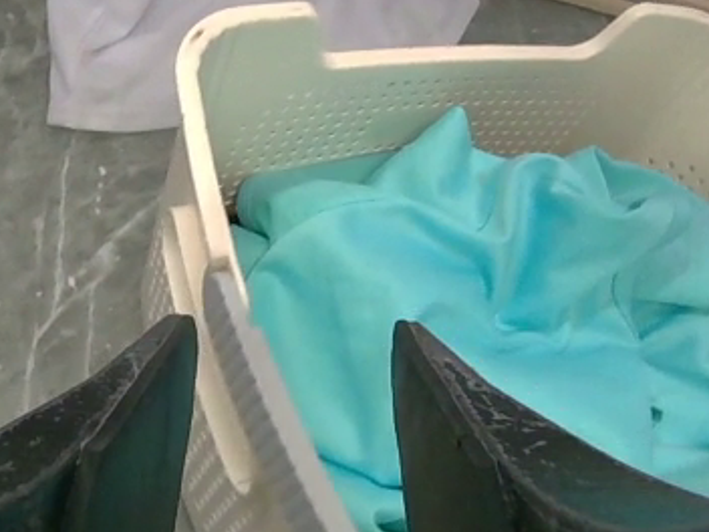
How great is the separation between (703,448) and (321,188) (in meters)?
0.236

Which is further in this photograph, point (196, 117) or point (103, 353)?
point (103, 353)

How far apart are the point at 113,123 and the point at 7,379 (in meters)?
0.188

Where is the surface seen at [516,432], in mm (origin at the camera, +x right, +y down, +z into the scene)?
(19, 19, 95)

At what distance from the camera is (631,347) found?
1.364 ft

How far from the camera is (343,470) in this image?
1.172 feet

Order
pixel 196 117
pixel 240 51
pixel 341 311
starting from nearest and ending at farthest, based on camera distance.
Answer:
pixel 196 117 < pixel 240 51 < pixel 341 311

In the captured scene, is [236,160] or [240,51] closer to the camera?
[240,51]

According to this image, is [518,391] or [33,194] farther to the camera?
[33,194]

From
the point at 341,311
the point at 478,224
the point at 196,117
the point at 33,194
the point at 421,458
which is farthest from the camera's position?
the point at 33,194

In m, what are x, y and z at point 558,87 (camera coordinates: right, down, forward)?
(0.124, -0.109, 0.486)

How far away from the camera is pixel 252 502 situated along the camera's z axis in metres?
0.304

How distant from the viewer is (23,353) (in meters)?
0.419

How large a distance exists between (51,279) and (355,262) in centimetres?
19.0

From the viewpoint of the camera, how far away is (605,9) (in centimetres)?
79.7

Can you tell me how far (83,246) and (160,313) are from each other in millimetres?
105

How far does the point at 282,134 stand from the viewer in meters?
0.418

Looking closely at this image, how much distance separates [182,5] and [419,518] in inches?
20.09

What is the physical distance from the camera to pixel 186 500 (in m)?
0.399

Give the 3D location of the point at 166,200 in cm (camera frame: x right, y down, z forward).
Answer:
(-8.7, -3.0, 36.0)

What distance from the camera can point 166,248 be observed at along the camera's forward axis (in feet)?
1.113

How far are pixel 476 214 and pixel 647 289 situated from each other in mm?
99

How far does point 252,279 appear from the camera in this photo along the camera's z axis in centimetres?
38.7
